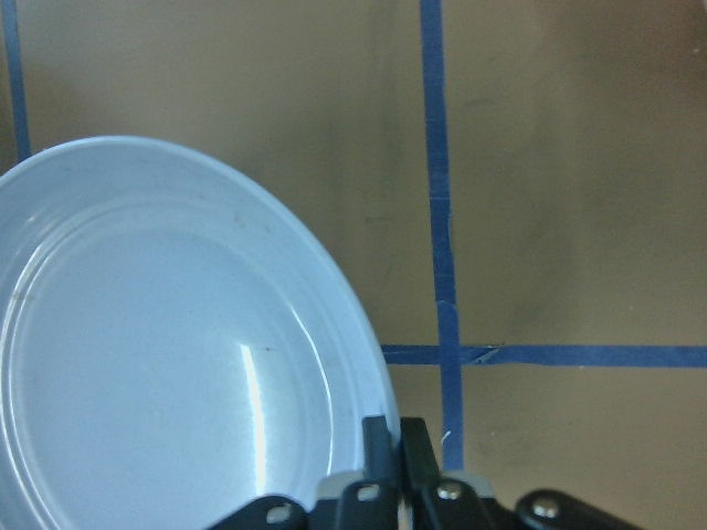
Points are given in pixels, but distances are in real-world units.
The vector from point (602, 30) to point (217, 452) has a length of 24.1 cm.
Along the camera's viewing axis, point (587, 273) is 23.4 cm out.
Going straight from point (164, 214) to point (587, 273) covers 18.3 cm.
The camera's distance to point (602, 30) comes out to 22.3 cm.
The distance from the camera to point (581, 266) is 23.5 cm.
